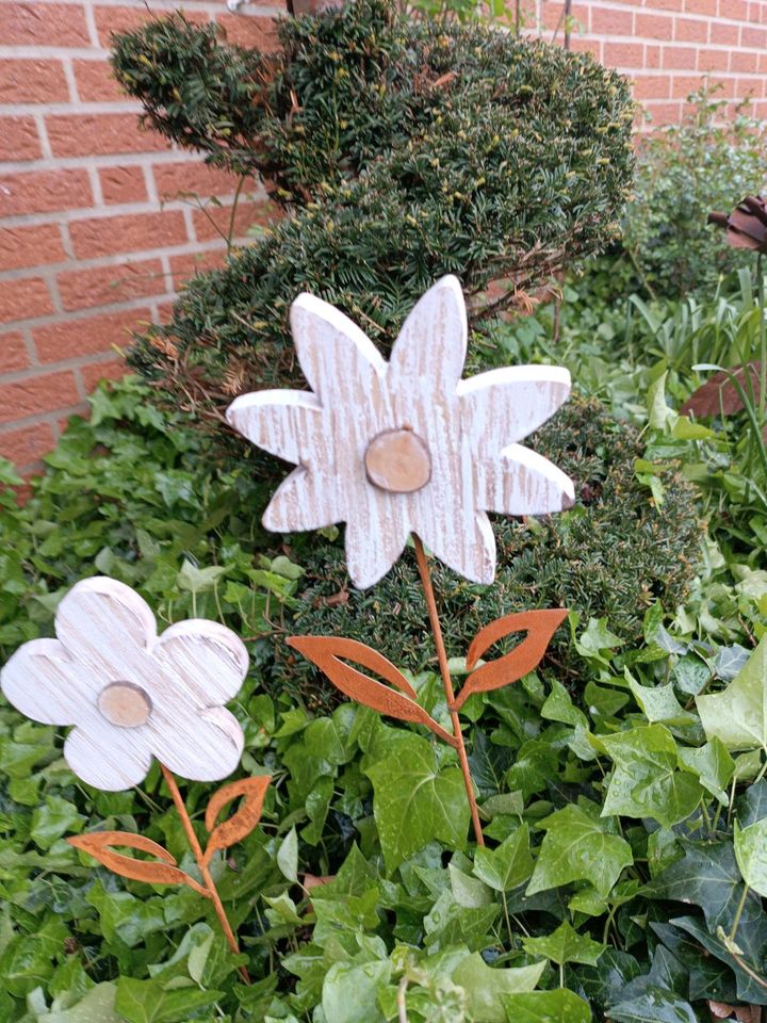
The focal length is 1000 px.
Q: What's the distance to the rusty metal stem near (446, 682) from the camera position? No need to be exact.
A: Approximately 82 cm.
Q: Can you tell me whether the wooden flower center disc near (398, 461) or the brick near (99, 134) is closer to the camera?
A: The wooden flower center disc.
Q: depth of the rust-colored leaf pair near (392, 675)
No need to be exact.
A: Approximately 79 cm.
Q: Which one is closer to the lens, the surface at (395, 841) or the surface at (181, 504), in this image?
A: The surface at (395, 841).
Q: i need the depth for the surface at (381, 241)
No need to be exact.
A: Approximately 102 cm.
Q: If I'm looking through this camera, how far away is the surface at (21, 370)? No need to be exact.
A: Approximately 157 cm.
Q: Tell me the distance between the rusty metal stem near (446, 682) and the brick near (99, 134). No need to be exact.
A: Approximately 115 cm.
